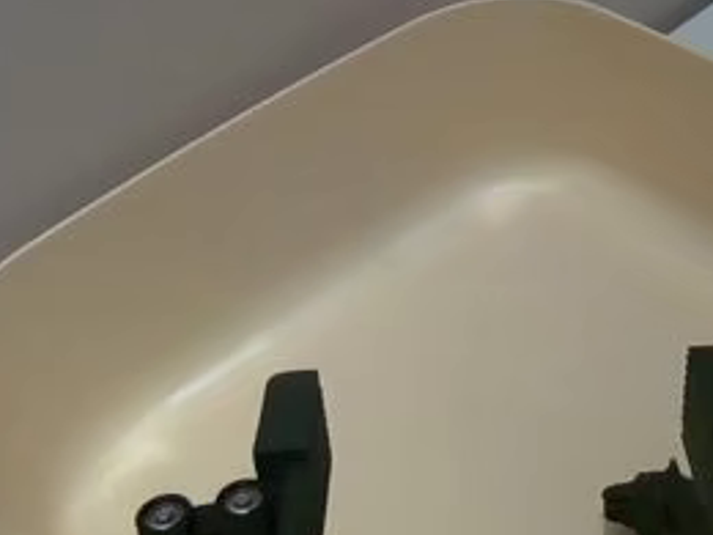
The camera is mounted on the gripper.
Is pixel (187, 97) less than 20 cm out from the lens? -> no
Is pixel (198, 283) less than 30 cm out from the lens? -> no
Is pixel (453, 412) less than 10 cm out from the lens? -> no
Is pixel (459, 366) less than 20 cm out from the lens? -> no
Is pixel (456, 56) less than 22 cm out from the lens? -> no
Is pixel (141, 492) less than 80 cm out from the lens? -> yes
